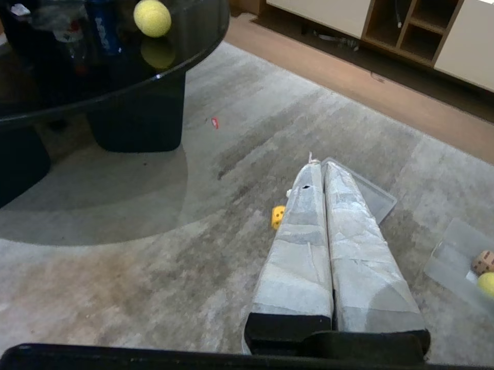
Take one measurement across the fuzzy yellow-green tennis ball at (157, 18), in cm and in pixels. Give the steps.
Physical size ≈ 6.4 cm
Endpoints: (134, 18), (171, 18)
Size in the image = 171 - 134 = 37 px
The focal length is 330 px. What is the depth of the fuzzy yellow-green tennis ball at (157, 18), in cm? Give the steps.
Distance from the camera = focal length * physical size / size in the image = 330 * 6.4 / 37 = 57.1 cm
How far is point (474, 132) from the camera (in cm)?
137.0
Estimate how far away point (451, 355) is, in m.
0.725
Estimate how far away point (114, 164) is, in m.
0.977
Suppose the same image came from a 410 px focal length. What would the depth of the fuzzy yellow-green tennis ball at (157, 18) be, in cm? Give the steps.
Distance from the camera = focal length * physical size / size in the image = 410 * 6.4 / 37 = 70.9 cm
